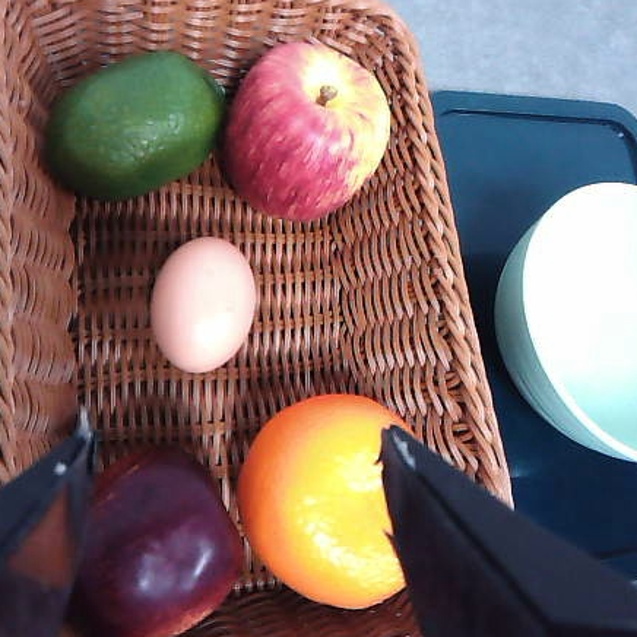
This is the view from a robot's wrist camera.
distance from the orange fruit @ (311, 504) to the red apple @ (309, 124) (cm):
15
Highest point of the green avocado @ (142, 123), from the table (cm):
7
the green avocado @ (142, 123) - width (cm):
5
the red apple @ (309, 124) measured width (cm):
7
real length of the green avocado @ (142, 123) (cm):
8
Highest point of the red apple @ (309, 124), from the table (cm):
8
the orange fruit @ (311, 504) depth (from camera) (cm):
24
